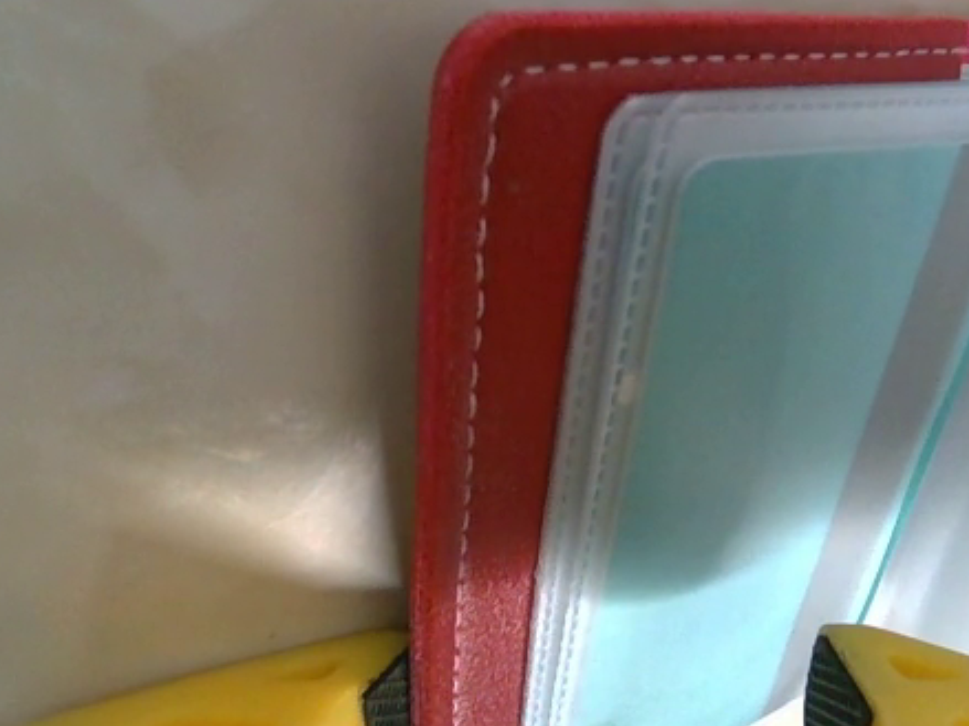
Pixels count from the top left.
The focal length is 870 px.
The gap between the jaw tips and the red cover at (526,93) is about 6.3 centimeters.
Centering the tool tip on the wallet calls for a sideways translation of 1.4 centimeters right.
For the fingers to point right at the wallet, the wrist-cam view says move up.
